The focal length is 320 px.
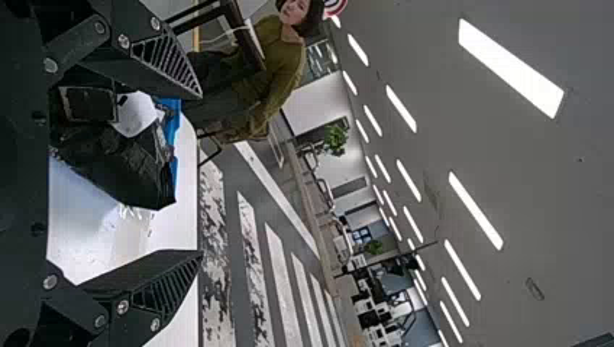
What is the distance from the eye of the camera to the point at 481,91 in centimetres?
321.8

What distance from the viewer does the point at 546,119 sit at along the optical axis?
8.056ft

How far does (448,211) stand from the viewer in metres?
5.667

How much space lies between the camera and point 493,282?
488.1cm

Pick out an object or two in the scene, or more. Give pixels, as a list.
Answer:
- packet (123, 164)

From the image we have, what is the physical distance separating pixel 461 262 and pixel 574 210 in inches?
150.86

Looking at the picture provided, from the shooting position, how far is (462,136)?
399.1 centimetres

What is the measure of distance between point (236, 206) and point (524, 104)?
279.3 cm

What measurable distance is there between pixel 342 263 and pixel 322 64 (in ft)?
16.473

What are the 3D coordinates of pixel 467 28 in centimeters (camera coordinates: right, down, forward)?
(142.3, -132.5, 286.6)

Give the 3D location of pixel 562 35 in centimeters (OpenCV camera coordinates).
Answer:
(163.6, -89.5, 203.7)

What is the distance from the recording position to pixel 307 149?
8374mm

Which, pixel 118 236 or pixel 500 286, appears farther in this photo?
pixel 500 286

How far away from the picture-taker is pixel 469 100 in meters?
3.490

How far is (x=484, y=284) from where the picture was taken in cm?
529.5

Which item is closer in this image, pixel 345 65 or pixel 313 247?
pixel 313 247

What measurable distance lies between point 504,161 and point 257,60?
288.8 centimetres

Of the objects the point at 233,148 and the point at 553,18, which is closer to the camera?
the point at 553,18
